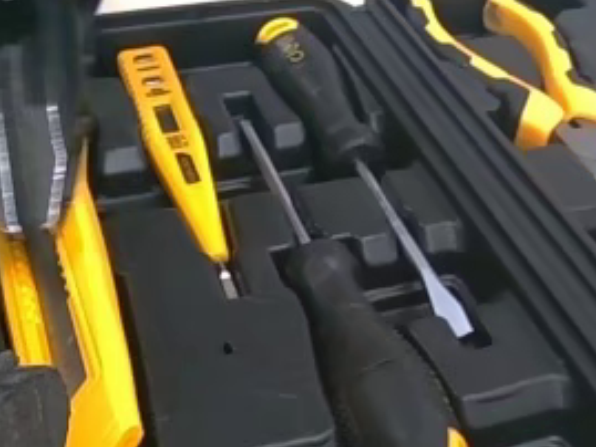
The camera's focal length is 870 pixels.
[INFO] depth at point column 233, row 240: 24.8 centimeters.
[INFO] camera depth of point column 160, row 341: 21.7 centimeters.
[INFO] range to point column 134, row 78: 30.6 centimeters.
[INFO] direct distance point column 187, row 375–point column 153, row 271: 3.8 centimeters.
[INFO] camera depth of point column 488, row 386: 20.9 centimeters.
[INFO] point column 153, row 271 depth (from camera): 23.6 centimeters.
